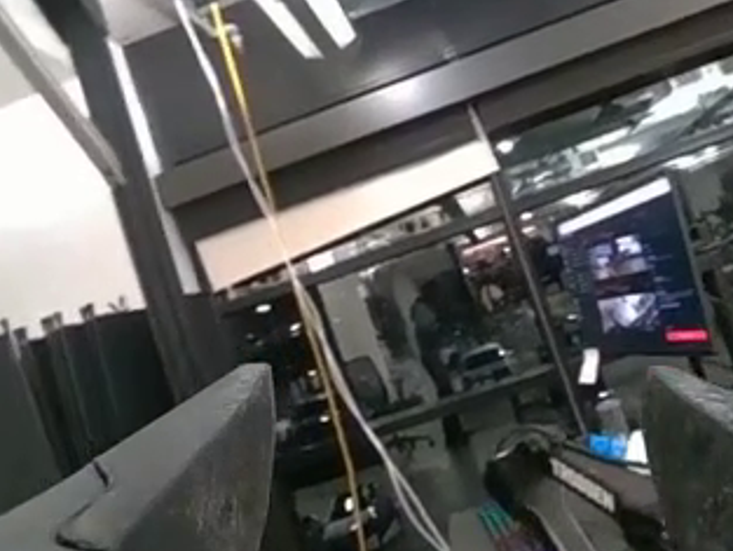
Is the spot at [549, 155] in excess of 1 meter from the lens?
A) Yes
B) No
A
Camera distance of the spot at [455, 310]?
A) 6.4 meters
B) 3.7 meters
B
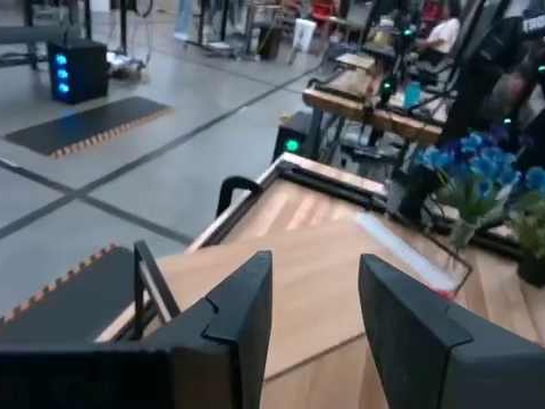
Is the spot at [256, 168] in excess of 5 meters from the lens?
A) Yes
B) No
B
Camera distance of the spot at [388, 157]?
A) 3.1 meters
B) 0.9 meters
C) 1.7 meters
A
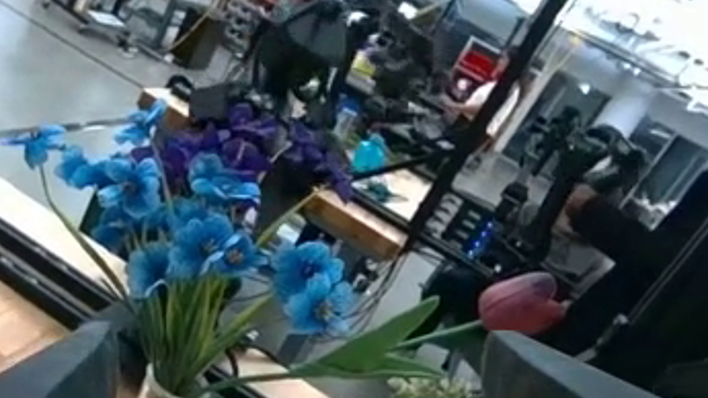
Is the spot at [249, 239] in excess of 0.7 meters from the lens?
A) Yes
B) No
B
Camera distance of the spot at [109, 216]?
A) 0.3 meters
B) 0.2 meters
A
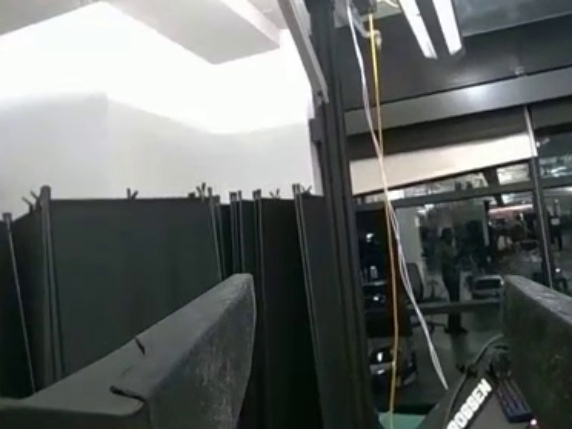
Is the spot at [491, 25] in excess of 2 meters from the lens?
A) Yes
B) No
A
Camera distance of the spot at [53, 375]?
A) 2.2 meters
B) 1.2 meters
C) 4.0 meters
A
